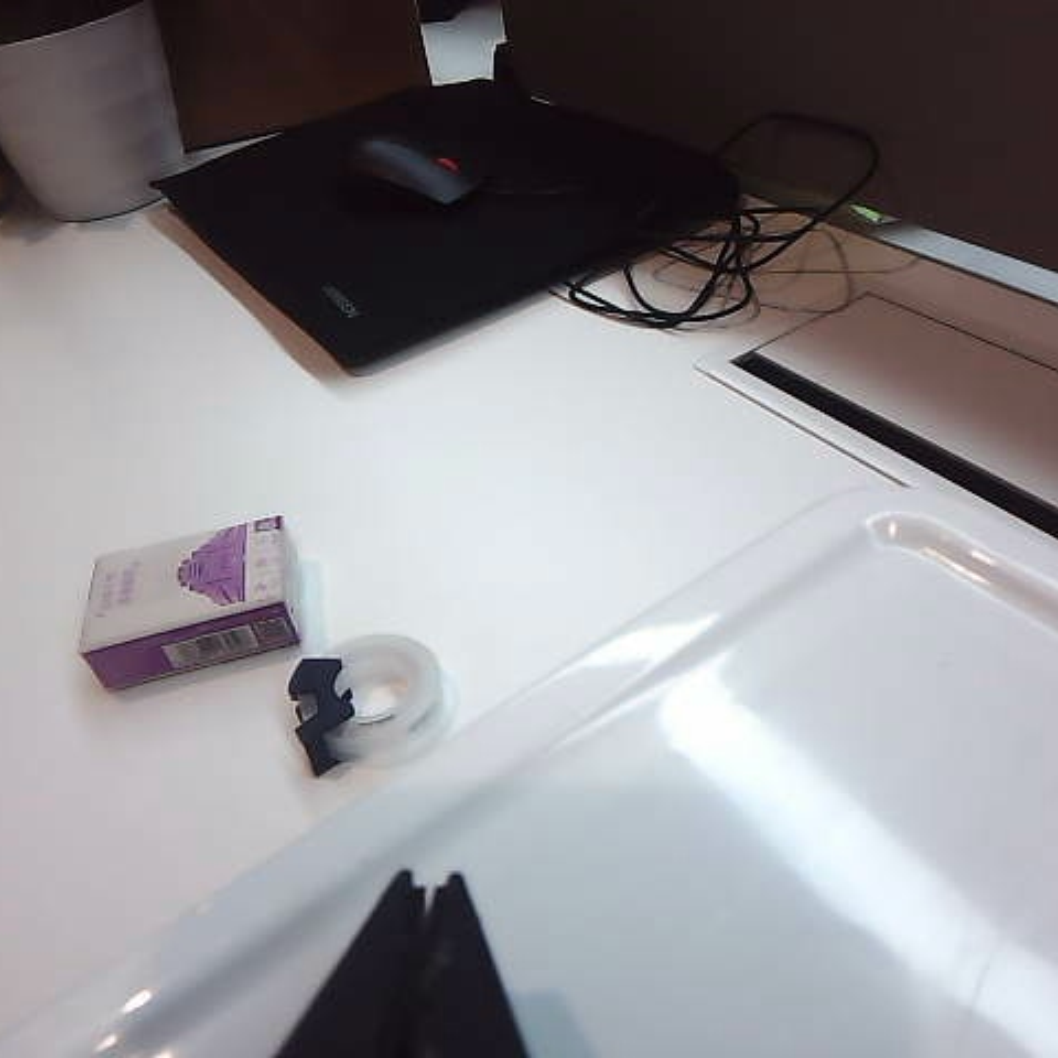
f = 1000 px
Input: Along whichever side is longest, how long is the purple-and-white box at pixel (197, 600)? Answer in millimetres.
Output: 77 millimetres.
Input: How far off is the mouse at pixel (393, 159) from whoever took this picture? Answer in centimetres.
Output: 64.1 centimetres.
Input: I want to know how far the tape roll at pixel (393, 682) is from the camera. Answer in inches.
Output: 13.4 inches.
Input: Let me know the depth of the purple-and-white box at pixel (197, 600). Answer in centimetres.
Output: 36.6 centimetres.
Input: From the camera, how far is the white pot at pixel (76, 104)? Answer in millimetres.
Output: 731 millimetres.
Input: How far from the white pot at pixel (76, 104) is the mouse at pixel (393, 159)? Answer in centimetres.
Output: 26.8 centimetres.
